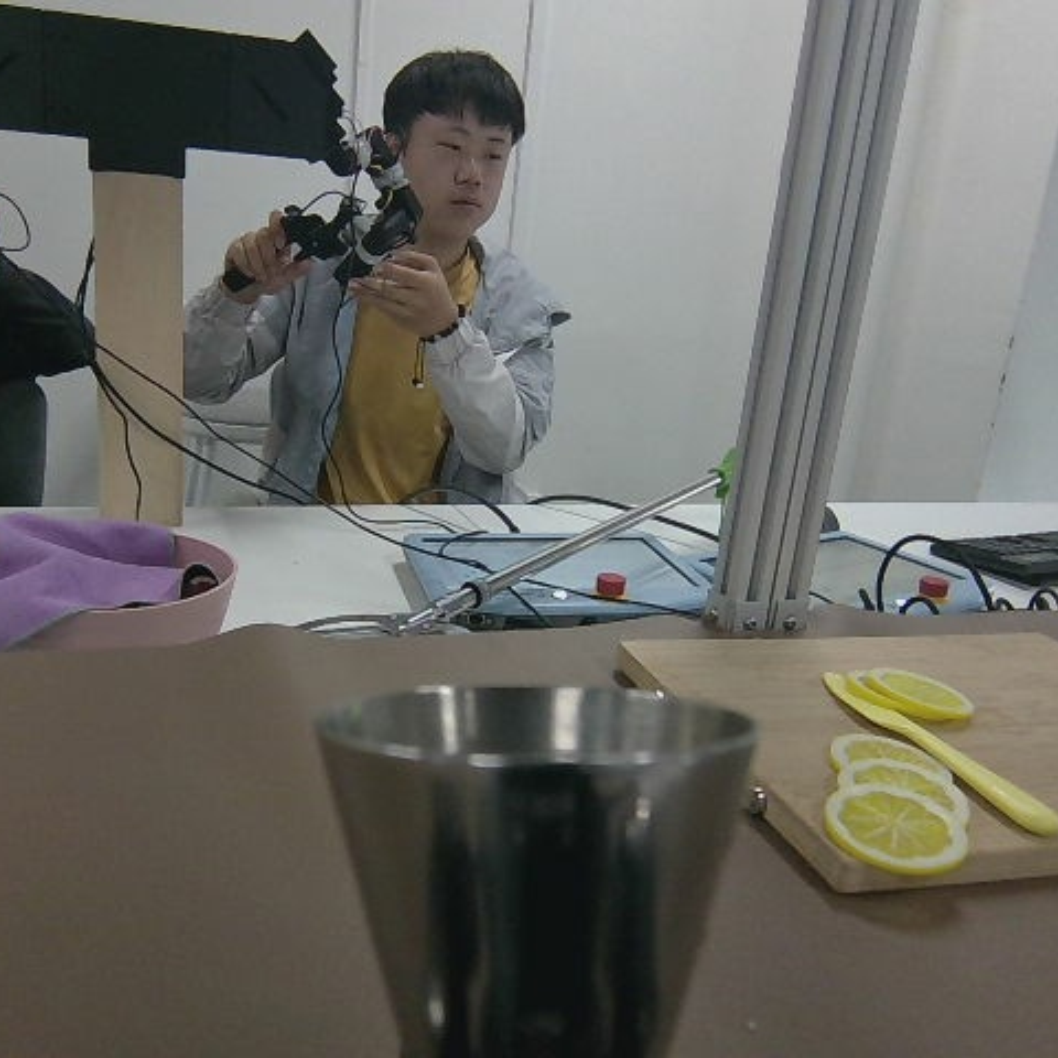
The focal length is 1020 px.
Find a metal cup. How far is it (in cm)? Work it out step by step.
Position in the image: (536, 832)
Edge pixels: (358, 872), (715, 872)
Span in pixels = 715 - 358 = 357 px
True span ~ 5.4 cm
Distance = focal length * true span / span in pixels = 1020 * 5.4 / 357 = 15.4 cm
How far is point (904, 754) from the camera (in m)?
0.516
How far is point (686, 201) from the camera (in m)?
2.694
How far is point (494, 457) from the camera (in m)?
1.436
